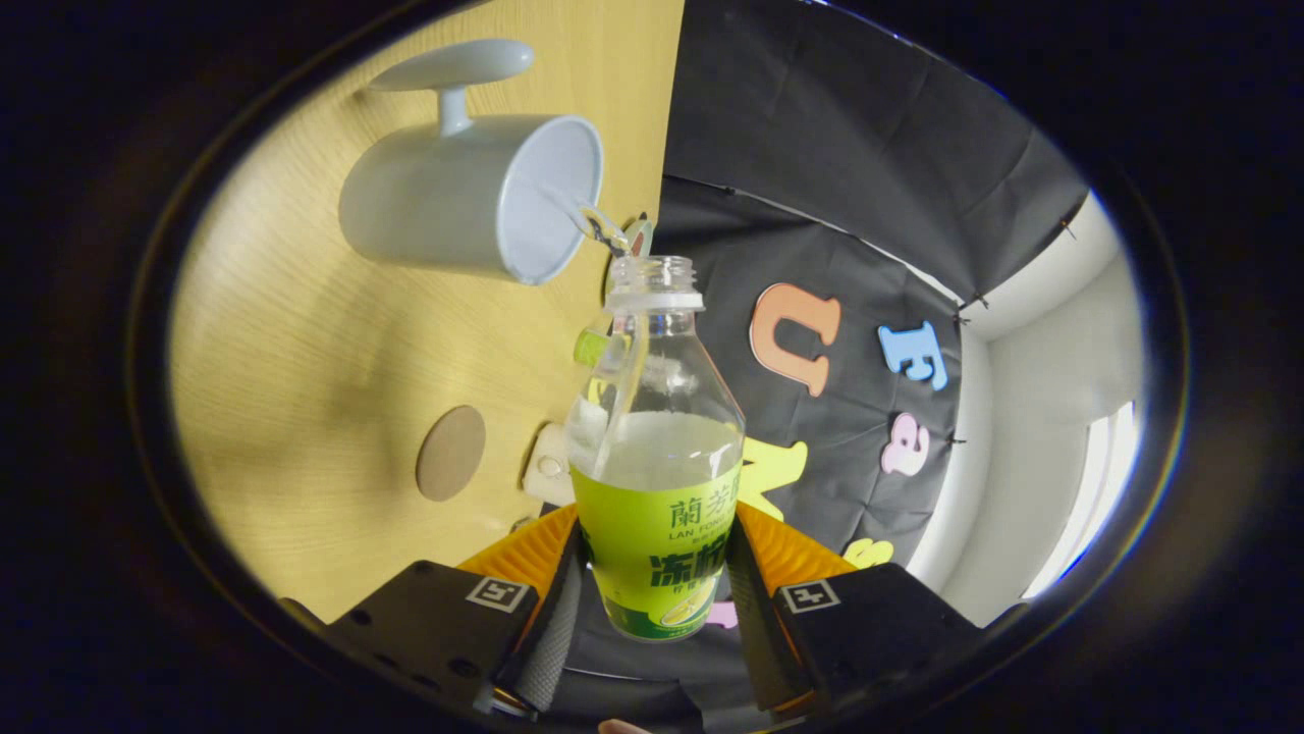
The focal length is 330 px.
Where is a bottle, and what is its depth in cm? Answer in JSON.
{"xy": [654, 424], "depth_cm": 9.3}
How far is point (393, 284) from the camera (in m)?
0.12
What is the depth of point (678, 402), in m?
0.10
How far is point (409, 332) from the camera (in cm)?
14.4
